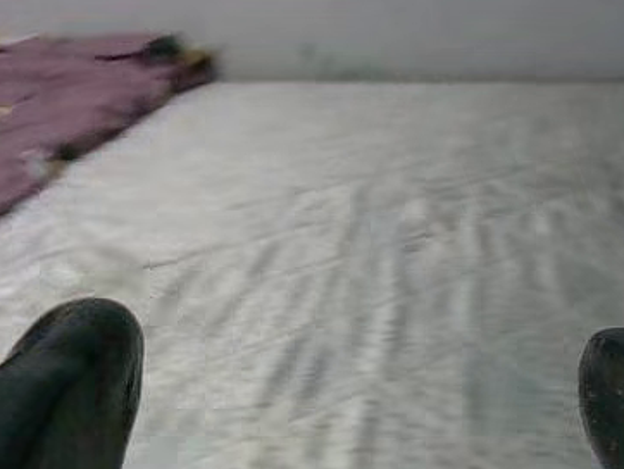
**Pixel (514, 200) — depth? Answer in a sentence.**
In this image, the depth of pixel (514, 200) is roughly 0.836m.

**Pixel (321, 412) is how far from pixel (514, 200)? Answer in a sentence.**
The straight-line distance between pixel (514, 200) and pixel (321, 412) is 0.448m.

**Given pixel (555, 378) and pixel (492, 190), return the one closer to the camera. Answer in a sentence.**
Between pixel (555, 378) and pixel (492, 190), the one closer to the camera is pixel (555, 378).

